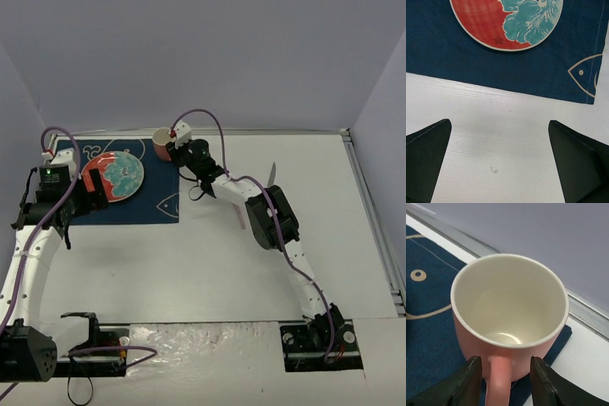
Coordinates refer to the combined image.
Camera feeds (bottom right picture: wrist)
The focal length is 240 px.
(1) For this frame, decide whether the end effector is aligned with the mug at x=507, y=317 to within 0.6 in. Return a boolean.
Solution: False
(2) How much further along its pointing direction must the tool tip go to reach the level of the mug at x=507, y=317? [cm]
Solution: Approximately 6.6 cm
